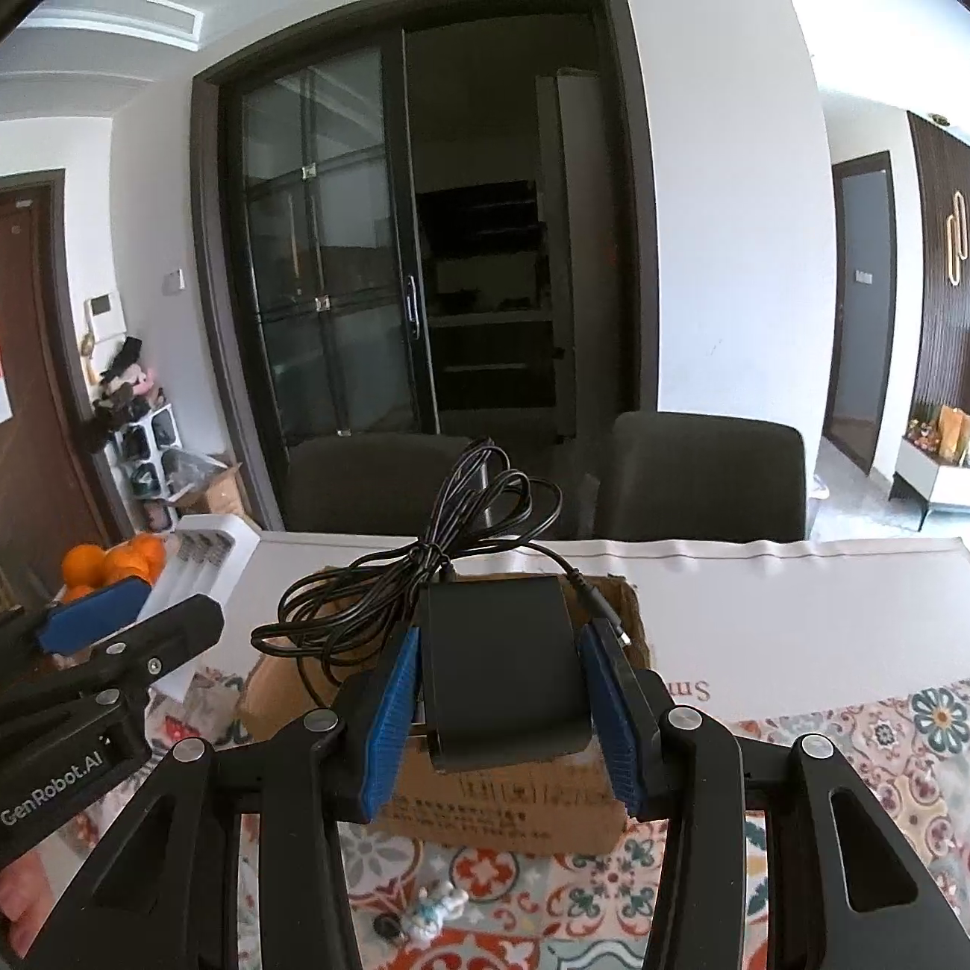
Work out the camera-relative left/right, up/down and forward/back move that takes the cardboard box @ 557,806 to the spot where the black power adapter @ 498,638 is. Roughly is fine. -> left: 3 cm, up: 13 cm and back: 10 cm
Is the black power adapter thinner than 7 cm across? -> yes
